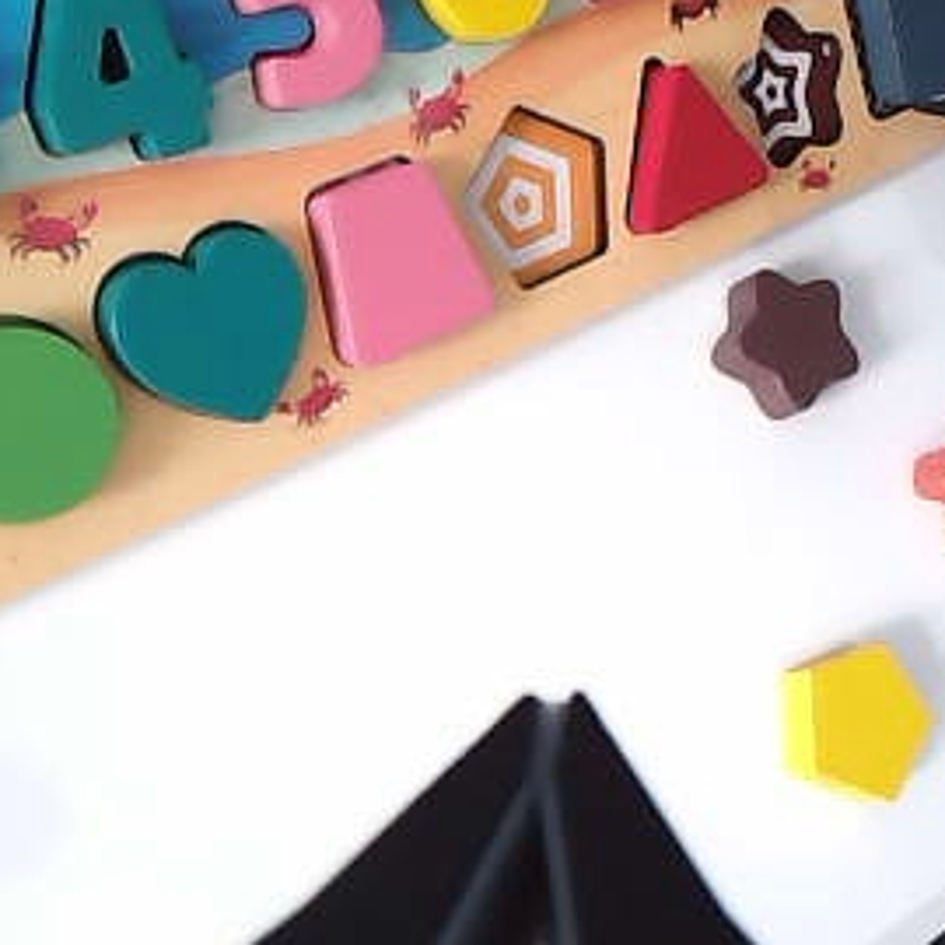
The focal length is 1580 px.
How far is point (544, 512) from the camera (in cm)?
31.5
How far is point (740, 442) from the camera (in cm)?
34.1
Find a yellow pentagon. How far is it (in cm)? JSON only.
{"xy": [855, 715], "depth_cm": 33.1}
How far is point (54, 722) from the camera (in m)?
0.26
